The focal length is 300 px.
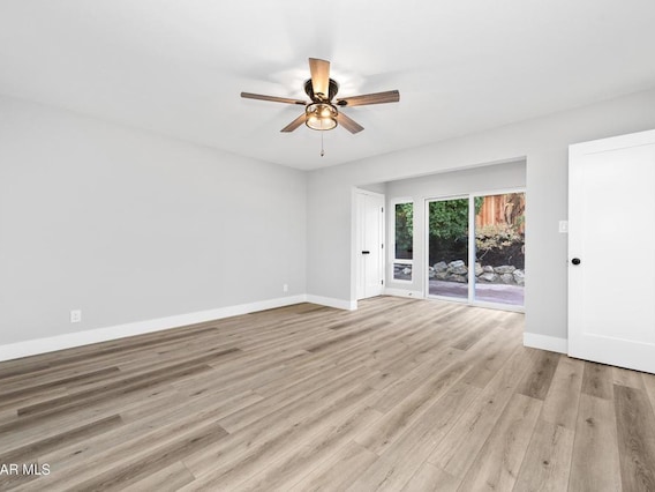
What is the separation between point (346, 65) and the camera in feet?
8.11

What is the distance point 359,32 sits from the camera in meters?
2.10

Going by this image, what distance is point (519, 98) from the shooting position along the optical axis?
9.73 feet

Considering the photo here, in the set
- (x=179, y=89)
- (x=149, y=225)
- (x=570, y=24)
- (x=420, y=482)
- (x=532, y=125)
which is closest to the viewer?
(x=420, y=482)

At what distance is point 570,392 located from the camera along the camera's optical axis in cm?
234

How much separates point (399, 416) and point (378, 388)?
40cm

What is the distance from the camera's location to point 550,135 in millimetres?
3303

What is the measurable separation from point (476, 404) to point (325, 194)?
430 centimetres

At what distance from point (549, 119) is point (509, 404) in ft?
9.97

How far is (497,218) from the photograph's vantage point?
5.54m

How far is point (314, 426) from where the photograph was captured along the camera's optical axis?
1.93 meters

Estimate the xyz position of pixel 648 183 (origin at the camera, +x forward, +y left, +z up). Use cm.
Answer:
(268, -295, 58)

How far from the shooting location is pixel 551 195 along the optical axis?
332cm

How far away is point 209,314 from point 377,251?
3.67m

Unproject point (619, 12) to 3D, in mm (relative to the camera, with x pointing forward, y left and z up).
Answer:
(1872, -1865, 1488)

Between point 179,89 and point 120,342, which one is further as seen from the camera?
point 120,342

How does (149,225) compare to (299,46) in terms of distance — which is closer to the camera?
(299,46)

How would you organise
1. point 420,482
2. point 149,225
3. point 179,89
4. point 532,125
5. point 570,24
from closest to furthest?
point 420,482
point 570,24
point 179,89
point 532,125
point 149,225

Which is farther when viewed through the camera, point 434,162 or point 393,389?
point 434,162

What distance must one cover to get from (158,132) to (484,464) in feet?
15.4

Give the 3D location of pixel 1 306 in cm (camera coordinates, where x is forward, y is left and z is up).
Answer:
(309, 319, -59)

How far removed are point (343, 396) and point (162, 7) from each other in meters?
2.90

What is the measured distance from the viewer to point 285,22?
2.02 m
